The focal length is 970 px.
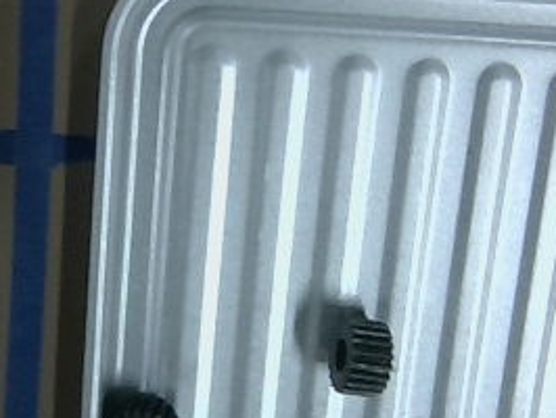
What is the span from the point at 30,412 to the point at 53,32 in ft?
0.371

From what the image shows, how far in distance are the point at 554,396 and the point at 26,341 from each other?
0.159m

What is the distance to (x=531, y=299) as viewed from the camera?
0.296 metres

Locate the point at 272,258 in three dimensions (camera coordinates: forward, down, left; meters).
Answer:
(0.282, 0.014, 0.002)

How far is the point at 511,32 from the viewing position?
275 millimetres

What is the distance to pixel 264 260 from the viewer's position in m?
0.282

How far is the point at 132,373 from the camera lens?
0.284 metres

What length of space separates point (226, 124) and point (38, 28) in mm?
58

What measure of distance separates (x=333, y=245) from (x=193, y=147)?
0.164 feet

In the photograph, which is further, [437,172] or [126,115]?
[437,172]

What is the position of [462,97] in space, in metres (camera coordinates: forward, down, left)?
(0.278, -0.031, -0.051)

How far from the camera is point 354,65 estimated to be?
272 millimetres

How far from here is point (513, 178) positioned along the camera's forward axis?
28.6 centimetres

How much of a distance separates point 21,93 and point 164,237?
5.7 cm

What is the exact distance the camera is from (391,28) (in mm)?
271

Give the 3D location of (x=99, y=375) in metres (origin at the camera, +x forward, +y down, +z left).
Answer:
(0.272, 0.047, 0.050)

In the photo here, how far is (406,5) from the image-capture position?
0.885 ft

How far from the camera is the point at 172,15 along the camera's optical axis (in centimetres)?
26.1
